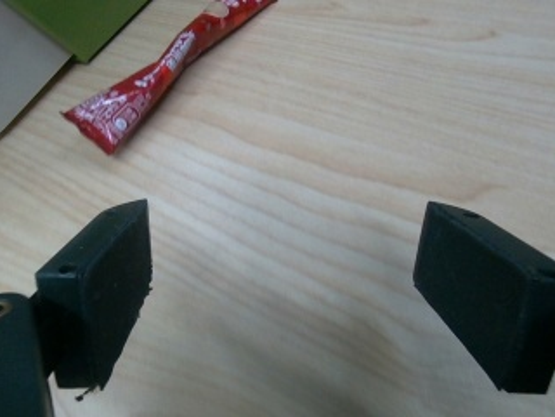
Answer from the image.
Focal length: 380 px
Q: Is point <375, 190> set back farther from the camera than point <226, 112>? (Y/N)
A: N.
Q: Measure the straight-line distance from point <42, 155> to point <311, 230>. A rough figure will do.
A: Approximately 5 inches.
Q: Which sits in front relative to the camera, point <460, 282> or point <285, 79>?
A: Point <460, 282>.
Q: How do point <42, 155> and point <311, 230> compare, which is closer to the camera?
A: Point <311, 230>.
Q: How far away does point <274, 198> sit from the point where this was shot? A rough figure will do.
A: Approximately 6 inches.
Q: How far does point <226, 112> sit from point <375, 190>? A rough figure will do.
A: Approximately 3 inches.
